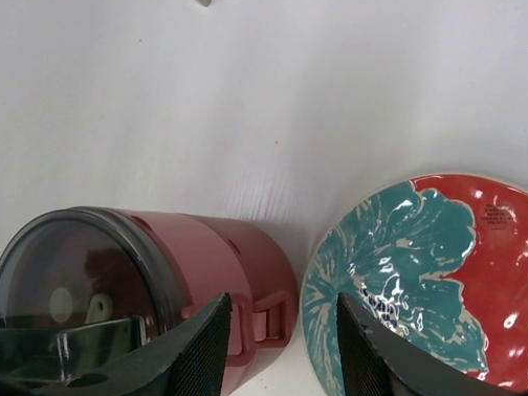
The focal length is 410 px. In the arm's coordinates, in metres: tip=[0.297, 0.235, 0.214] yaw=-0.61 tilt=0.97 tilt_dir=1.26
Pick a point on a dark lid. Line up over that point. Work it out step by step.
Dark lid: at (80, 265)
Going straight down, the gripper lands at: (377, 275)
Gap right in the picture: about -0.142 m
Gap up in the picture: about 0.009 m
Picture right, in the arm's axes = (cos(yaw), sin(yaw)) = (cos(-0.61), sin(-0.61)) = (0.820, -0.573)
Picture up, in the arm's axes = (-sin(yaw), cos(yaw)) = (0.573, 0.820)
Move = gap right * picture right + gap up * picture up = -0.142 * (0.820, -0.573) + 0.009 * (0.573, 0.820) = (-0.111, 0.089) m
Target = tip + move = (0.297, 0.235) + (-0.111, 0.089) = (0.186, 0.324) m
Length of the move = sqrt((-0.111)^2 + 0.089^2) = 0.142 m
Lined up before moving (within 0.02 m)? 0.142 >= 0.02, so no
